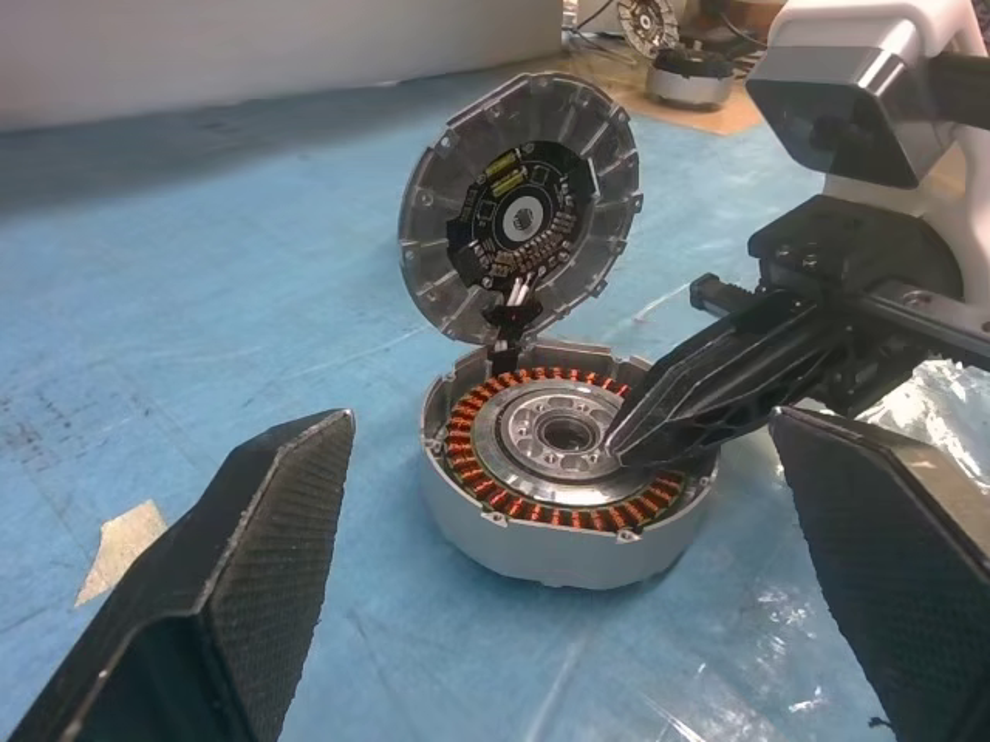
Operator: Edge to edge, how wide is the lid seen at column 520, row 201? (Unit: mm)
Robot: I'd put it at 83 mm.
